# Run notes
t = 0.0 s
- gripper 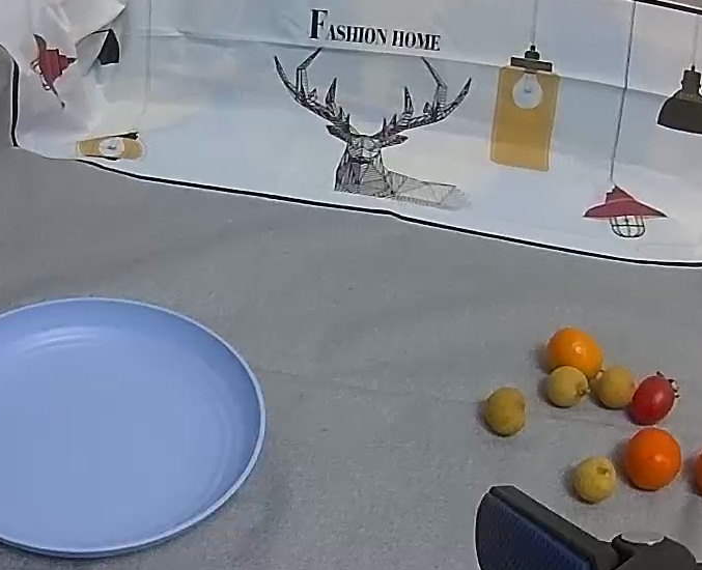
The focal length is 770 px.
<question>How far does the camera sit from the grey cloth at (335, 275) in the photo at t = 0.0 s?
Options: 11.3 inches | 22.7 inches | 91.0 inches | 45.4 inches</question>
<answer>22.7 inches</answer>
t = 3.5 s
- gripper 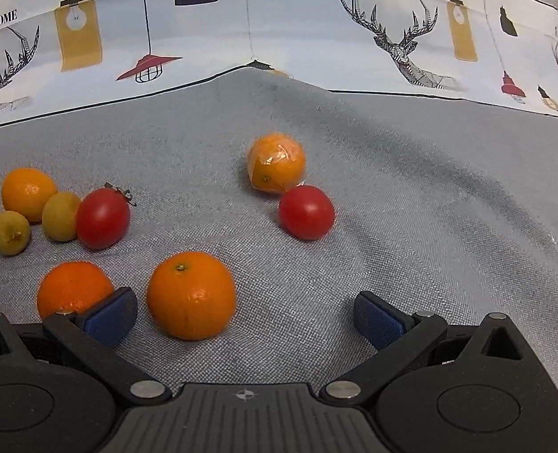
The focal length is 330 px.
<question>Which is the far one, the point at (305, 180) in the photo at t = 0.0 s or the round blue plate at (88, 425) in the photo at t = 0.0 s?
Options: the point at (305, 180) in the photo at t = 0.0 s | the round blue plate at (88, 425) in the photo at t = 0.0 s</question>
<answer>the point at (305, 180) in the photo at t = 0.0 s</answer>
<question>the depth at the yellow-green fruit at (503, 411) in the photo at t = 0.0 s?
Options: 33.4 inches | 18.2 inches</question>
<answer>18.2 inches</answer>
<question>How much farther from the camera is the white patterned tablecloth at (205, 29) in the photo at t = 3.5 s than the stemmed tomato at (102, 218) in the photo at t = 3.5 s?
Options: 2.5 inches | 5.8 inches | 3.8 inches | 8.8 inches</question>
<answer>8.8 inches</answer>
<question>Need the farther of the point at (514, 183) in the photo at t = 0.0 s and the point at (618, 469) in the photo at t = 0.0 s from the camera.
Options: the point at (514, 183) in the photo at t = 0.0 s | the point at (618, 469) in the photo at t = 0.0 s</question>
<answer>the point at (514, 183) in the photo at t = 0.0 s</answer>
